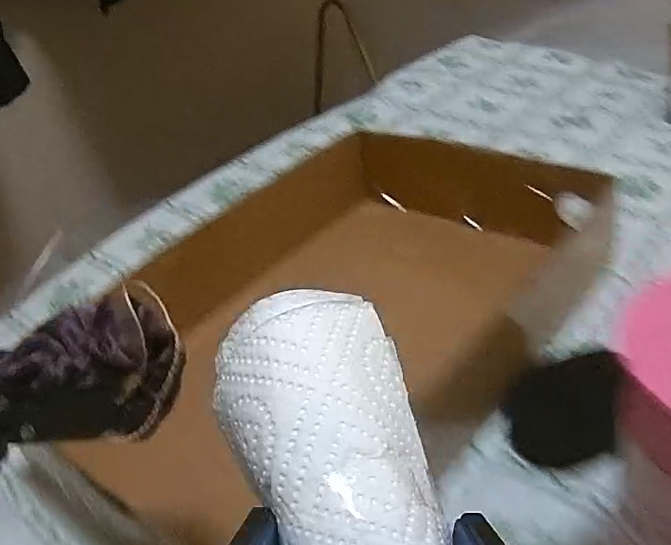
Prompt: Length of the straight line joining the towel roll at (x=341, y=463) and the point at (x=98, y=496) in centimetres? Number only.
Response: 20.0

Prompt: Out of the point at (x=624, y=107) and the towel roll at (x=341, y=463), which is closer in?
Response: towel roll at (x=341, y=463)

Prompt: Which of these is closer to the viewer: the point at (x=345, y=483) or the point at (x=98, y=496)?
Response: point at (x=345, y=483)

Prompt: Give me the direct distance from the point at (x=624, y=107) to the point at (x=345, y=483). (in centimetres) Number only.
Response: 65.4

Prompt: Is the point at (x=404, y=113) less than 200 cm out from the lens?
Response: Yes

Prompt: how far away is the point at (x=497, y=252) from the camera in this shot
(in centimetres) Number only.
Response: 47.6

